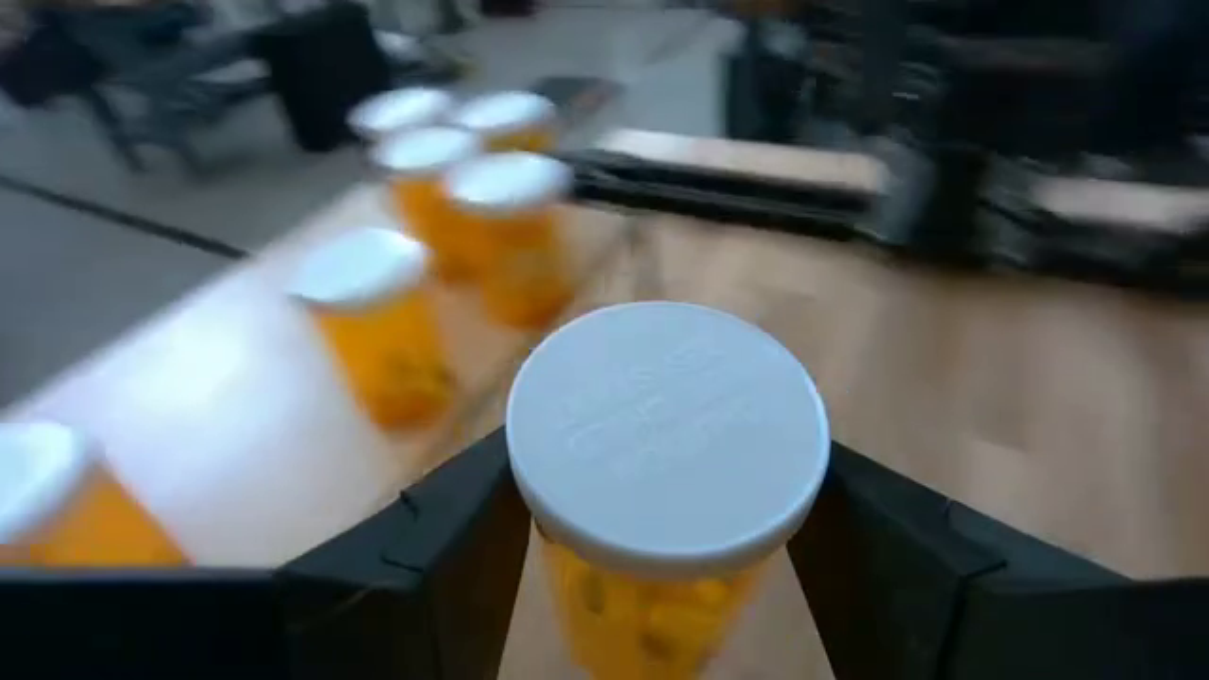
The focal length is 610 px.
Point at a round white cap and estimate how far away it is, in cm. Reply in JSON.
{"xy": [501, 186], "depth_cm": 24.6}
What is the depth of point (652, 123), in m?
2.630
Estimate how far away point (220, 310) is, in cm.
31.7
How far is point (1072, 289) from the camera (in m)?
0.468
